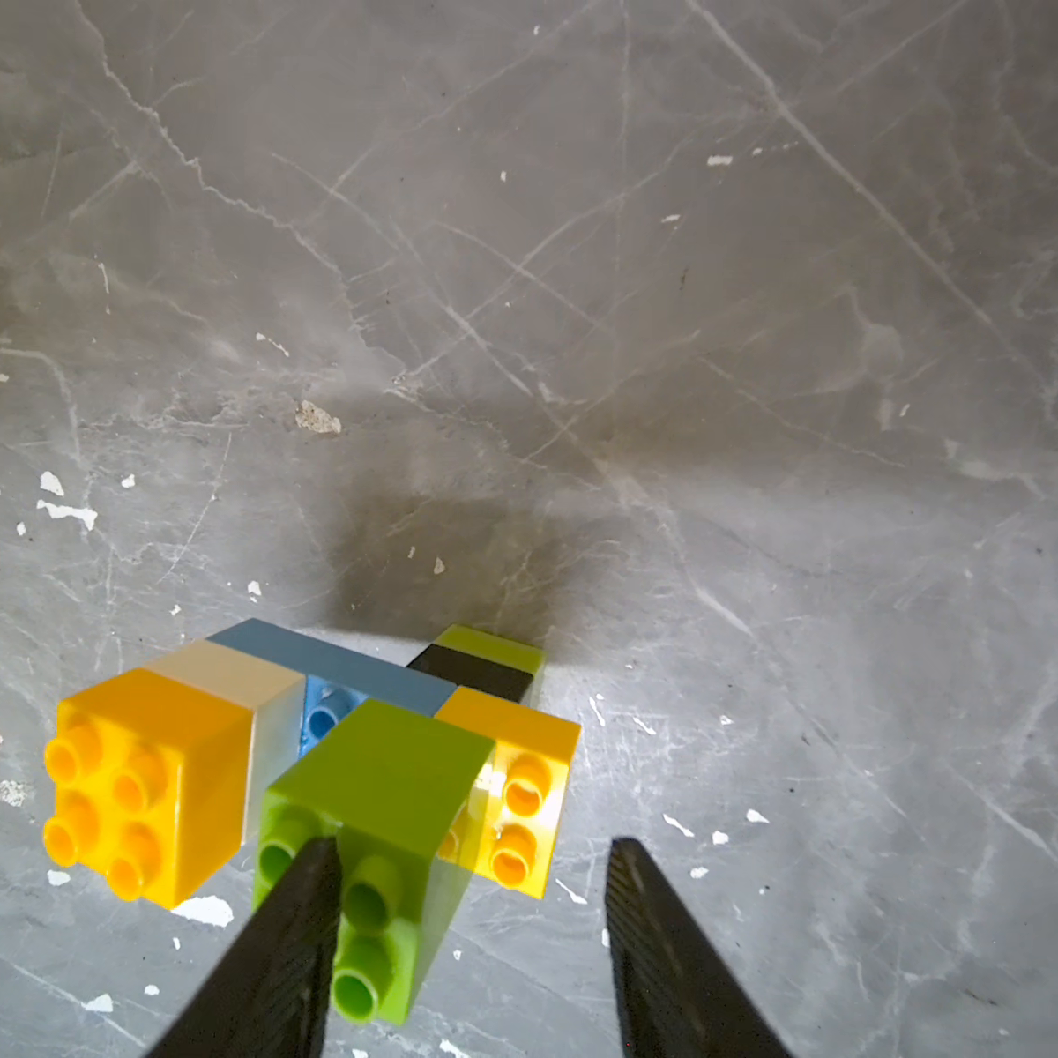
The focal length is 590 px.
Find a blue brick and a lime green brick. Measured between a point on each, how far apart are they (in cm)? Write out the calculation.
Blue brick: at (350, 677), depth ≈ 13.4 cm
Lime green brick: at (468, 641), depth ≈ 17.8 cm
Difference in the image plane ≈ 2.7 cm
Depth difference = 17.8 - 13.4 = 4.4 cm
Total distance = √(difference in the image plane² + depth difference²) = √(2.7² + 4.4²) = 5.2 cm
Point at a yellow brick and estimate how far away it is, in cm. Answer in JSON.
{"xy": [526, 777], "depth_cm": 11.5}
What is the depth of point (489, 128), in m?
0.169
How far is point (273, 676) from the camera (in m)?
0.130
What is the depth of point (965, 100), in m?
0.149
